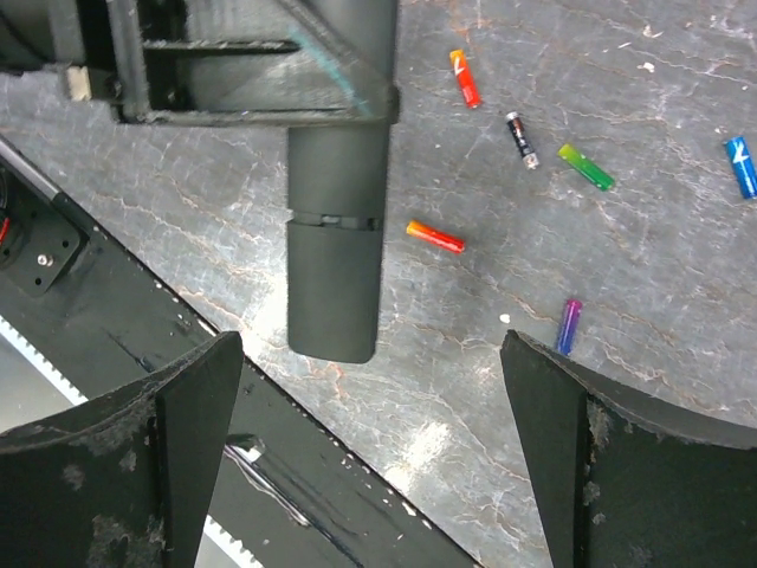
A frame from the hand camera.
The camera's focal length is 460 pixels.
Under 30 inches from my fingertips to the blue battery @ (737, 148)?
Yes
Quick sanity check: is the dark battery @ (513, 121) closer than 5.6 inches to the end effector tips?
No
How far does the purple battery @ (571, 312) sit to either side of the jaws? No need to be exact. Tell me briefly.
About 5 inches to the right, I think.
